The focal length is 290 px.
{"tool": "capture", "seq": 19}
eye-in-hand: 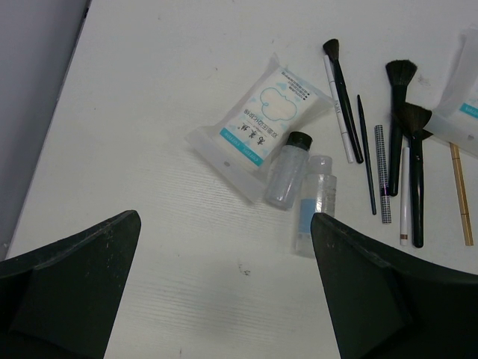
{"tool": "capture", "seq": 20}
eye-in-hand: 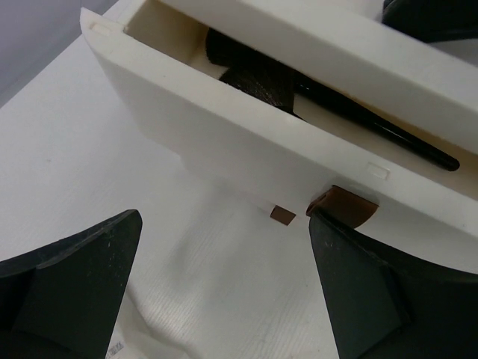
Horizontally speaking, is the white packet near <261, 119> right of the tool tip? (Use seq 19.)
Yes.
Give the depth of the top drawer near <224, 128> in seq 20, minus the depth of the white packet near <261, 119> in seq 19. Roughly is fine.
-23 centimeters.
